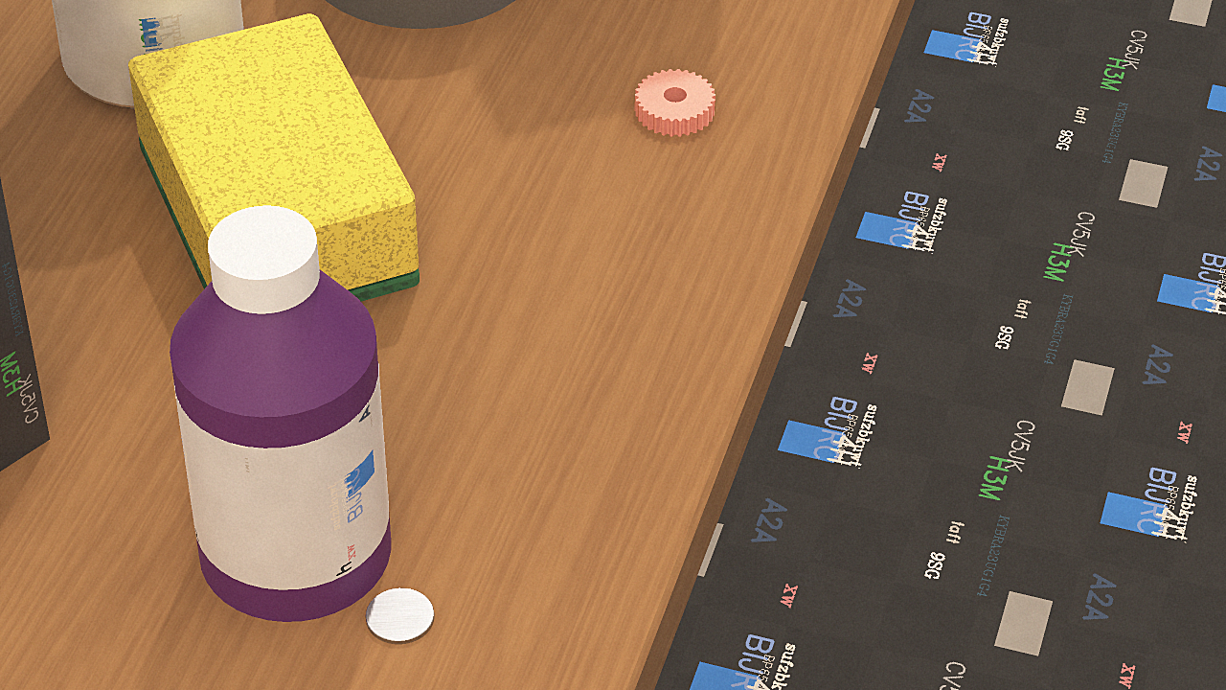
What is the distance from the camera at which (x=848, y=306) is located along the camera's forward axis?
1948mm

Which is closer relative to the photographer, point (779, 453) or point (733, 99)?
point (733, 99)

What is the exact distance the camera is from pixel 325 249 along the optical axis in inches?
37.91

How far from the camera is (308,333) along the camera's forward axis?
2.708 ft

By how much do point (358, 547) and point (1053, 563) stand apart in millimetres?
976

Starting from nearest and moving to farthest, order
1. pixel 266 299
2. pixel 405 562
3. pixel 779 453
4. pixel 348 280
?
pixel 266 299 → pixel 405 562 → pixel 348 280 → pixel 779 453

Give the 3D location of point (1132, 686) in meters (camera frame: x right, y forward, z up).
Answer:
(0.302, 1.725, -0.199)

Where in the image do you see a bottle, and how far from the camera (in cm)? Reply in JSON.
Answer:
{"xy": [282, 425], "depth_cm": 82.9}

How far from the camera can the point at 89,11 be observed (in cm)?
102.3

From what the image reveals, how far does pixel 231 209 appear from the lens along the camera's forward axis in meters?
0.96

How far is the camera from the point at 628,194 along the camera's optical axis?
1025 millimetres

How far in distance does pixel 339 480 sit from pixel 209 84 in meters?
0.20

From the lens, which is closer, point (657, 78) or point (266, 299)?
point (266, 299)

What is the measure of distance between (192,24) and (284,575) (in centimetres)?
24.3

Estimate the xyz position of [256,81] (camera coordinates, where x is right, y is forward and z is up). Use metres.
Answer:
(-0.121, 1.003, 0.089)

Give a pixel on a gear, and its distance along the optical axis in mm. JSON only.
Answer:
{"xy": [674, 103], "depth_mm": 1048}

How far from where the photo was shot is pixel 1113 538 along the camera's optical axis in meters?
1.81

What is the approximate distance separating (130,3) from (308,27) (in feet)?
0.20

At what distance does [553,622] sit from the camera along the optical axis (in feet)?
2.92
